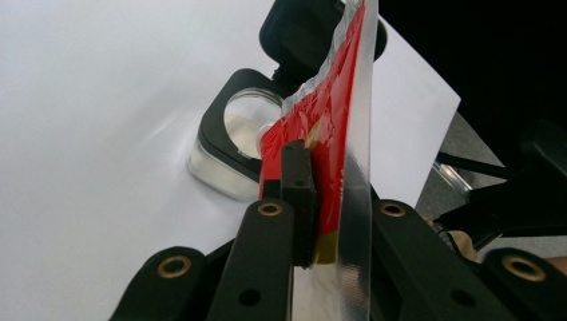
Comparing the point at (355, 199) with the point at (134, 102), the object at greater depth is the point at (134, 102).
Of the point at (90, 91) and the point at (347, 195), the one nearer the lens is the point at (347, 195).
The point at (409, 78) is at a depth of forty-two centimetres.
